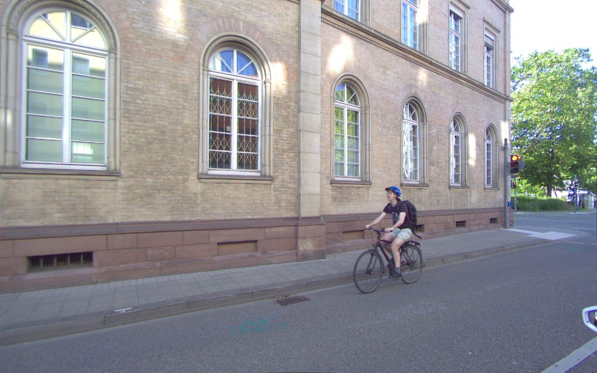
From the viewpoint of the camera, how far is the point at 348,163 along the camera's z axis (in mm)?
8882

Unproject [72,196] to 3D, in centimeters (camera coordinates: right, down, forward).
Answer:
(-375, 12, 502)

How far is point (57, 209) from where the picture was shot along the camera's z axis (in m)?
4.91

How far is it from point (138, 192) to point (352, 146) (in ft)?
18.9

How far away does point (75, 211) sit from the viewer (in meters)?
5.02

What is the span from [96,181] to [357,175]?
20.5ft

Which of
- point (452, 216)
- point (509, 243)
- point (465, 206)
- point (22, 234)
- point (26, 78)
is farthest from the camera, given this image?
point (465, 206)

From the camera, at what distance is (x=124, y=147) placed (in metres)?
5.35

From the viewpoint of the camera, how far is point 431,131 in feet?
35.6

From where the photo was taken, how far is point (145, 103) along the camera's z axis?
218 inches

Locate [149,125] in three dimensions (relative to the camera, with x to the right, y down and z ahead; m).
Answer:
(-2.74, -1.11, 5.55)

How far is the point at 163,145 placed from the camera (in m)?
5.68

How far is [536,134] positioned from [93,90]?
35197 mm

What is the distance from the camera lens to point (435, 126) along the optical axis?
10985 mm

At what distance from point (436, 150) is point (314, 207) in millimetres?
6274

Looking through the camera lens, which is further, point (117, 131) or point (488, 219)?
point (488, 219)

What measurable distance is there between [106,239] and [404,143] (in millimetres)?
8763

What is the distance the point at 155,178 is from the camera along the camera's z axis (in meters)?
5.60

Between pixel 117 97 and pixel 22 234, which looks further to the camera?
pixel 117 97

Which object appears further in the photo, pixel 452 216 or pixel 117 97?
pixel 452 216

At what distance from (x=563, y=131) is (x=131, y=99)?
113 feet

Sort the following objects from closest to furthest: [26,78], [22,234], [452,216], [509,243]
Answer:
1. [22,234]
2. [26,78]
3. [509,243]
4. [452,216]

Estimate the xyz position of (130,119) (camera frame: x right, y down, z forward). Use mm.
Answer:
(-2988, -1174, 5371)
